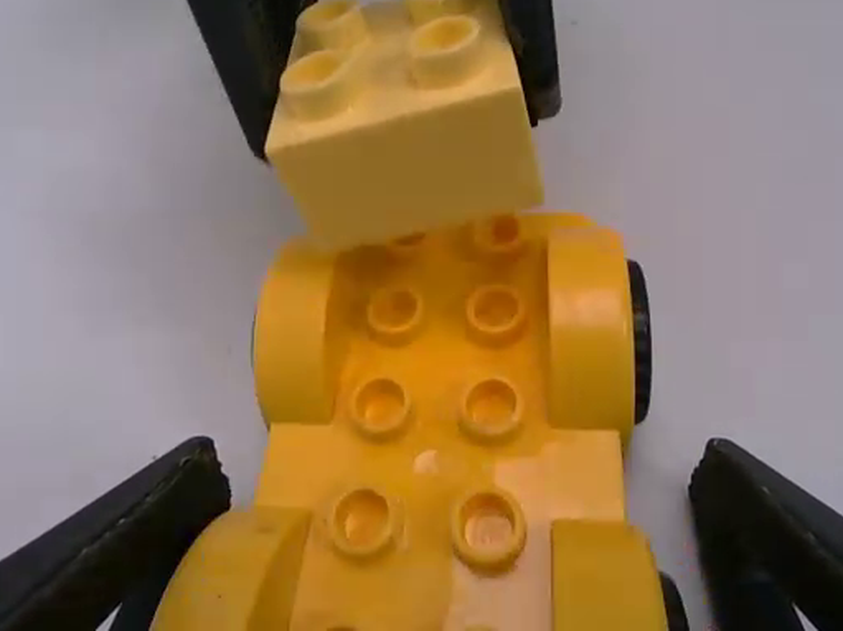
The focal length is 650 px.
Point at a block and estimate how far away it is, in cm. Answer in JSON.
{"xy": [405, 162], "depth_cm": 8.2}
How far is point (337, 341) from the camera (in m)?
0.09
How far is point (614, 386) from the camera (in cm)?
8.3
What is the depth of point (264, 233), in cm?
15.0
